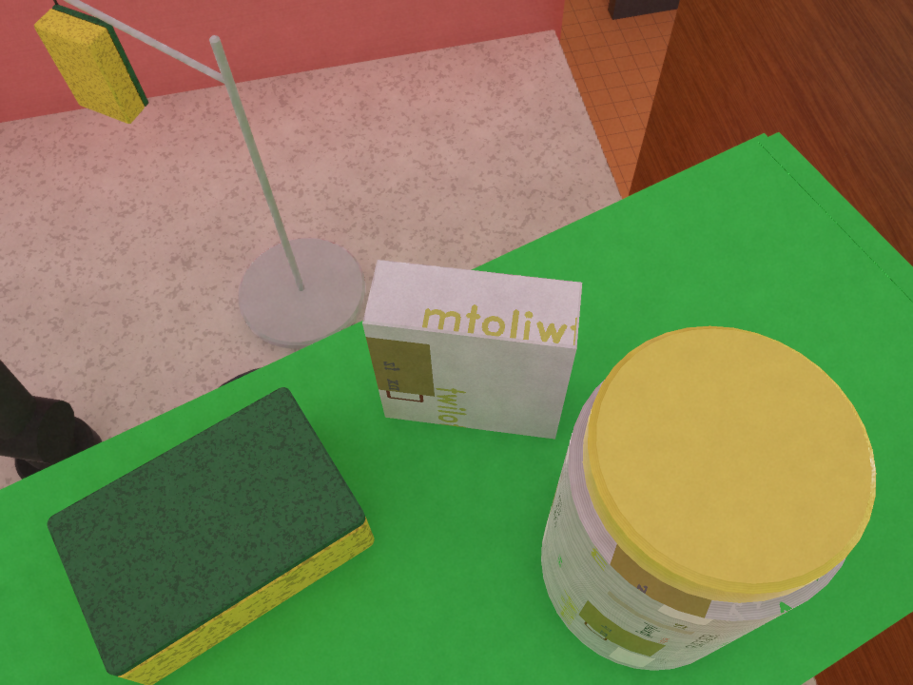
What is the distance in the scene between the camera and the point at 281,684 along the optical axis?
0.30 metres

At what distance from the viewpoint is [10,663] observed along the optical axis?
0.31 m

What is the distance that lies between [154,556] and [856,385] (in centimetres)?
30.0

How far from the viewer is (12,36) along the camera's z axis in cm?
101.1

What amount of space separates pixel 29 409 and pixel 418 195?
520 millimetres

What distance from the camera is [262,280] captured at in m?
0.97

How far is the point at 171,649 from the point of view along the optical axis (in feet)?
0.93

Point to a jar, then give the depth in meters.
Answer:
(703, 497), 0.202 meters

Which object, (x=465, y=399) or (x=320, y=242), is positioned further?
(x=320, y=242)

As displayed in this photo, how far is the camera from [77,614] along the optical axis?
1.039 feet

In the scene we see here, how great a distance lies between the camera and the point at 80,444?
2.787 ft

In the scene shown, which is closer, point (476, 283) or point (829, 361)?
point (476, 283)

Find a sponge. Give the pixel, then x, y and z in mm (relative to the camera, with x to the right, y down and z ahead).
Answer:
[207,538], at (-90, 71, 293)

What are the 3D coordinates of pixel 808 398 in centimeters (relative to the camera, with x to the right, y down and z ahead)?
(9.4, 1.5, 21.4)

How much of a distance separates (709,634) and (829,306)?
0.686 ft

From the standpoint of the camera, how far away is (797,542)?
7.70 inches

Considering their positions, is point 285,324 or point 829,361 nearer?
point 829,361

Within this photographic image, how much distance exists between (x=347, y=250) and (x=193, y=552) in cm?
72.7

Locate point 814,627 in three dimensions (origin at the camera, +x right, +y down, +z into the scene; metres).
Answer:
(0.137, 0.109, 0.309)
